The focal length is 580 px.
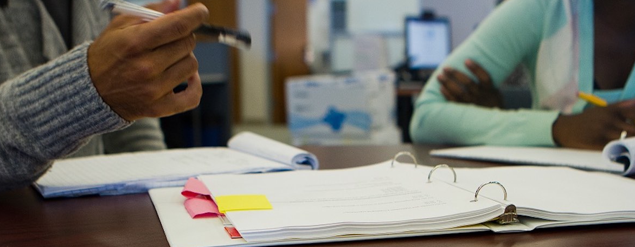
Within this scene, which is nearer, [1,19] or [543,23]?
[1,19]

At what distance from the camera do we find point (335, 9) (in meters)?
7.74

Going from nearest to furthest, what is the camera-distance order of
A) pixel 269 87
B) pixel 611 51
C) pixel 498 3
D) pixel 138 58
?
pixel 138 58, pixel 611 51, pixel 498 3, pixel 269 87

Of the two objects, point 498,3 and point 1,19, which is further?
point 498,3

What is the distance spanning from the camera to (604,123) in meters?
1.00

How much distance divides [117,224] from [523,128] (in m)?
0.83

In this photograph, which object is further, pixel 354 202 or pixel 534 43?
pixel 534 43

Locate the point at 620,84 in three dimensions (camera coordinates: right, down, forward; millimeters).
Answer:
(681, -88, 1291)

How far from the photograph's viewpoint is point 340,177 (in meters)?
0.69

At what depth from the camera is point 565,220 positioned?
1.70 feet

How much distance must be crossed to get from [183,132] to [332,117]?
0.92 metres

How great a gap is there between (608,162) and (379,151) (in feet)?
1.24

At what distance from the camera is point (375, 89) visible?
2.88 metres

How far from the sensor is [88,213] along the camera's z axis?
1.95 feet

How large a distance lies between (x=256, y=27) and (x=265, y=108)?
1011mm

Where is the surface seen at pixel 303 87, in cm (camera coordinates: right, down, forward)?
(-7, -18, 291)

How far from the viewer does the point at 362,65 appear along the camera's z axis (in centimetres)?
380

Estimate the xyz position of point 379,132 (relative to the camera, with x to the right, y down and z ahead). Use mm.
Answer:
(308, 47, 2874)

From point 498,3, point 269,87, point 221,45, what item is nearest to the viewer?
point 498,3

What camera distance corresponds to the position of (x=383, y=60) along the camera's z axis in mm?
3825

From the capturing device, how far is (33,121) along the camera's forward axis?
1.90ft

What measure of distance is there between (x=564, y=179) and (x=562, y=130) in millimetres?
396

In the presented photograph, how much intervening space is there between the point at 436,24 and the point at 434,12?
0.35 metres
